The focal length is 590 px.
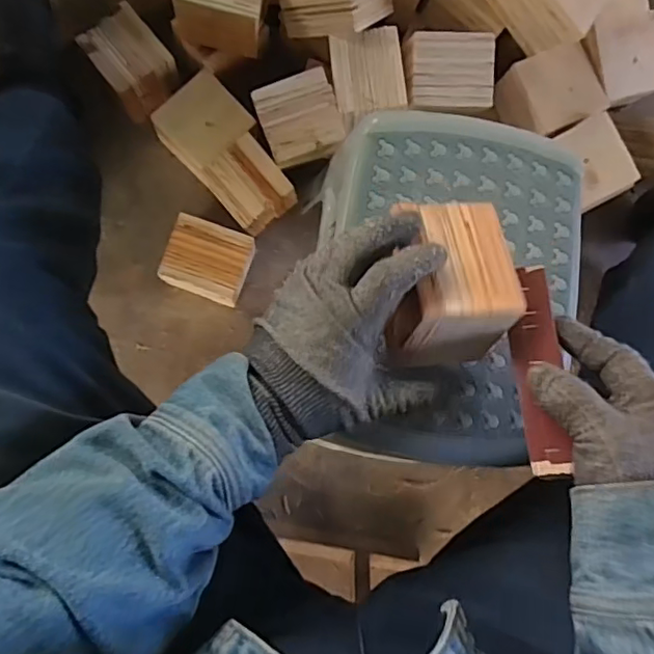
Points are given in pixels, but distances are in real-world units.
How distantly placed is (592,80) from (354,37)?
0.30m

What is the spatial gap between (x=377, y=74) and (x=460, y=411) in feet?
1.29

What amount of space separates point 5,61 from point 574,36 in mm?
653

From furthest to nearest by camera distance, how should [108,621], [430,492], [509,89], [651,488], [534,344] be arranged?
[430,492], [509,89], [534,344], [651,488], [108,621]

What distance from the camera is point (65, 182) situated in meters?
0.60

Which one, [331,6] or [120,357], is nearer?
[331,6]

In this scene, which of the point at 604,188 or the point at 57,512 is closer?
the point at 57,512

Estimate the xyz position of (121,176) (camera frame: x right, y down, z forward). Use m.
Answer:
(-0.294, -0.216, 0.844)

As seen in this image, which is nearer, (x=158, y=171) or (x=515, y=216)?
(x=515, y=216)

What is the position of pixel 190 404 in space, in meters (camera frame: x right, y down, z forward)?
(-0.084, 0.047, 0.367)

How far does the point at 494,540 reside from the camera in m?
0.50

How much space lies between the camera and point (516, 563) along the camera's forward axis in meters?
0.47

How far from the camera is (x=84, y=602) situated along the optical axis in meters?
0.28

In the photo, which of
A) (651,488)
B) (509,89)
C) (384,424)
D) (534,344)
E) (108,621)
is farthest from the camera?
(509,89)

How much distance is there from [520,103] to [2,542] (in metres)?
0.70

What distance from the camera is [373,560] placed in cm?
75.3

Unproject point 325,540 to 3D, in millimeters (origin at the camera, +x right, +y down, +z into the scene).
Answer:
(-2, 281, 793)

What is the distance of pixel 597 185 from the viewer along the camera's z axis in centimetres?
69.7

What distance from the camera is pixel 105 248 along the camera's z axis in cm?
81.3

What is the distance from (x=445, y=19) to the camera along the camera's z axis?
733mm

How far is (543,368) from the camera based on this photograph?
15.84 inches

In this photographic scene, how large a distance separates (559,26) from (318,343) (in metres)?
0.52

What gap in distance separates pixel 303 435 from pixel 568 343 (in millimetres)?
200
